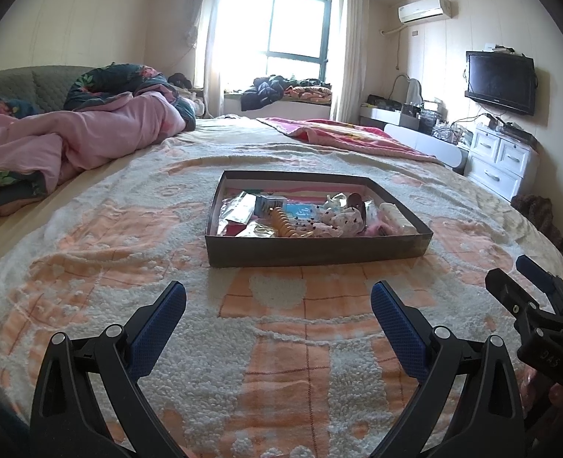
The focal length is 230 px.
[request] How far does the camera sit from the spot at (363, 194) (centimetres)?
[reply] Approx. 45.8 cm.
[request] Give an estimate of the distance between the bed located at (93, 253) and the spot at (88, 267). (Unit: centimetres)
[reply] Approx. 2.1 cm.
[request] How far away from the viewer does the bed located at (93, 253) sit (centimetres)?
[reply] Approx. 21.0 cm.
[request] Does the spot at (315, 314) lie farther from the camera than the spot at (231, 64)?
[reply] No.
